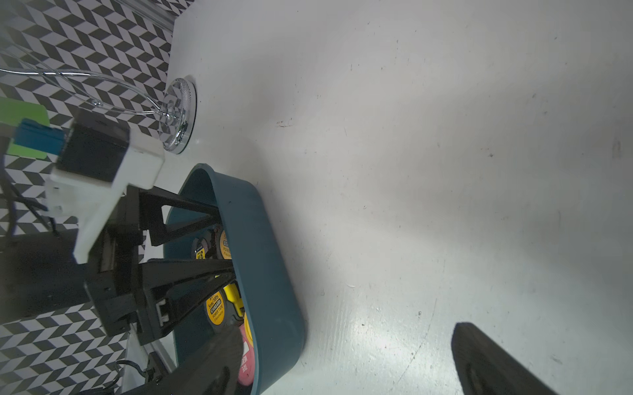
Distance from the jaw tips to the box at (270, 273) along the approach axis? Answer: 110 millimeters
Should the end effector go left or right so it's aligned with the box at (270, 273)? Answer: left
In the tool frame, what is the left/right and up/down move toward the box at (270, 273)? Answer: left: 60 millimeters / down: 73 millimeters
